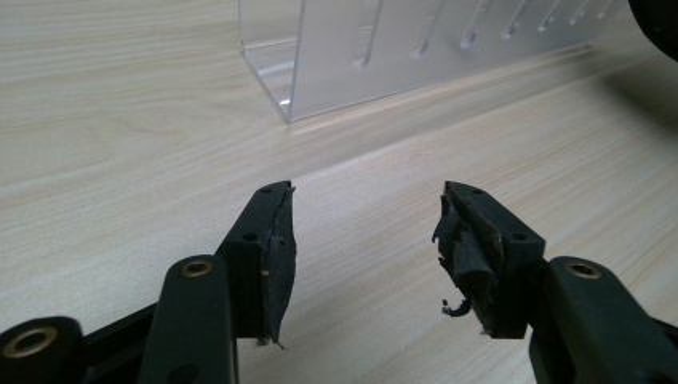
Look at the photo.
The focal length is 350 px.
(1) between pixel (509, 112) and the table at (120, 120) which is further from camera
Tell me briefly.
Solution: Pixel (509, 112) sits farther back.
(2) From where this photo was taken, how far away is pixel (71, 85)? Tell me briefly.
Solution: Estimated at 17.1cm.
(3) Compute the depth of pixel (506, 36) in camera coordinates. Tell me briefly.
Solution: It's roughly 22.6cm from the lens.
